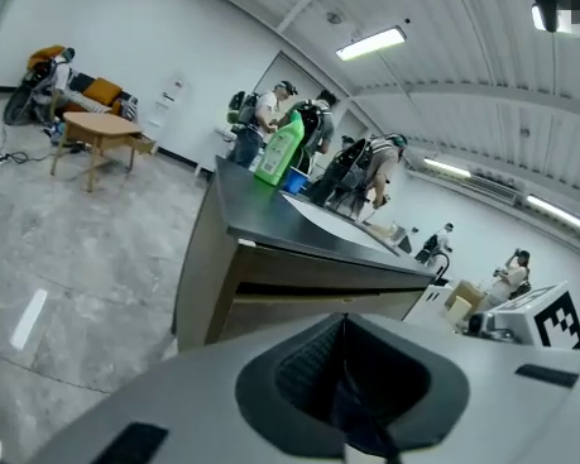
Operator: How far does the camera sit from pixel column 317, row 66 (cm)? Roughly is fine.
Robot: 286 centimeters
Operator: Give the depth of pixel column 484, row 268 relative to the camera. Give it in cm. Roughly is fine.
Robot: 266 centimeters
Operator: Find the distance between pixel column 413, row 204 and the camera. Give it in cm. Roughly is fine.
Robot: 433 centimeters
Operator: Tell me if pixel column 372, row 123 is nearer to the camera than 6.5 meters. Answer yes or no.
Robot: yes
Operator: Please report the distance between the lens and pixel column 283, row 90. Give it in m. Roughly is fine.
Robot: 2.00 meters
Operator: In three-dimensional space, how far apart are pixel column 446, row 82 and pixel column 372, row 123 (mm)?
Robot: 2465 millimeters
